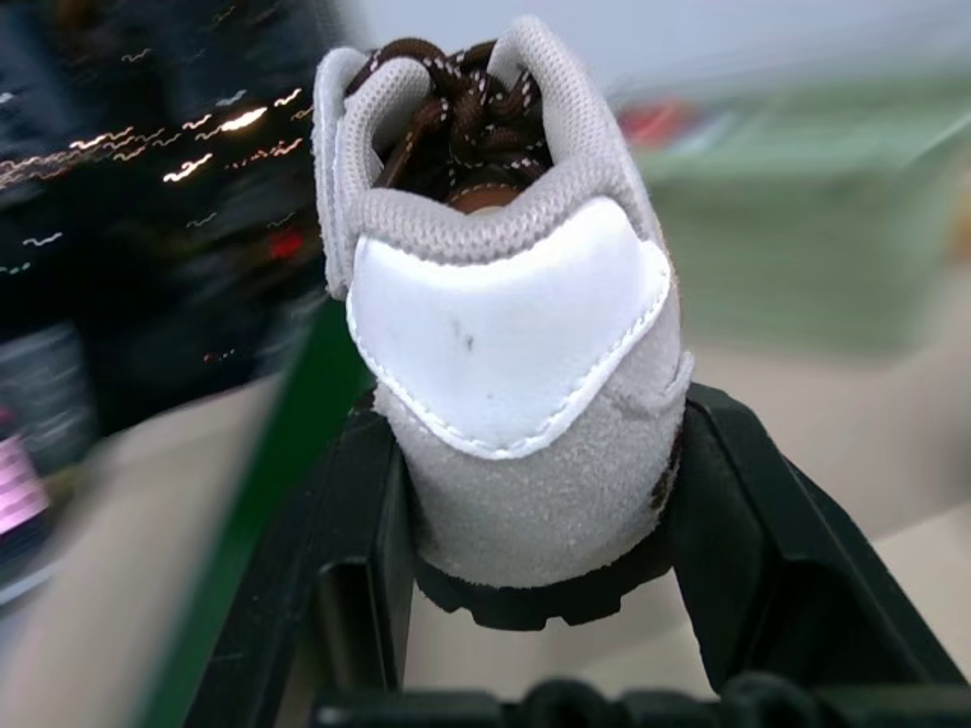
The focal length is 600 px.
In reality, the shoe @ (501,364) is 3.8 cm wide.
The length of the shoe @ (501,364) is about 8.7 cm.
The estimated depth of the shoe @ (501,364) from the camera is 6.4 cm.
